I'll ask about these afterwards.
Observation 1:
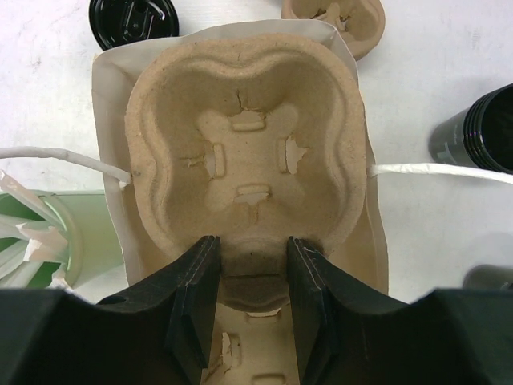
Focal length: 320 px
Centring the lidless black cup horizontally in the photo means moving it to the left.
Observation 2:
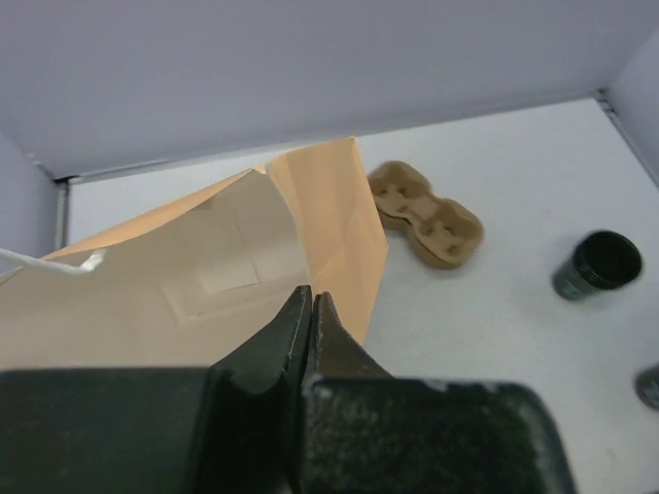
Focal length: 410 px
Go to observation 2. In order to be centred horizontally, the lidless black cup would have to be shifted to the left.
